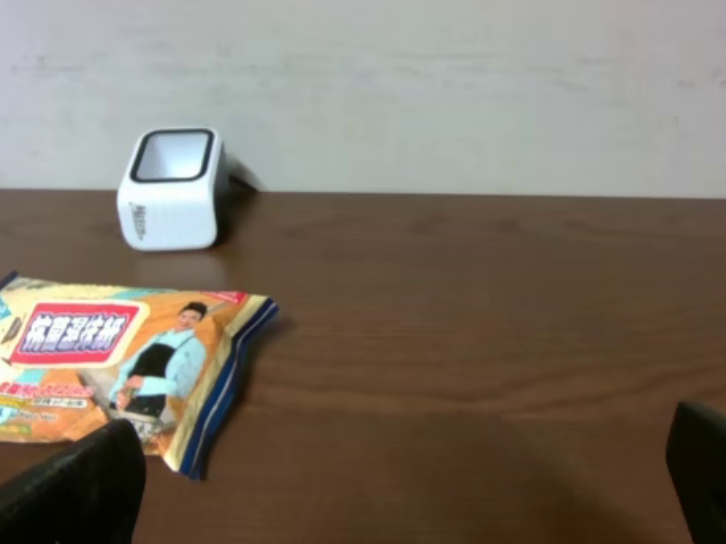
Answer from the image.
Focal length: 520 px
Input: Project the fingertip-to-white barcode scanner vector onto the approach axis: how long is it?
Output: 38.6 cm.
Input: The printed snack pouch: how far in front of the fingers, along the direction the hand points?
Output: 18.4 cm.
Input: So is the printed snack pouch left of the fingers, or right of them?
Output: Left.
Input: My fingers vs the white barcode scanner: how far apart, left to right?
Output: Left: 20.3 cm.
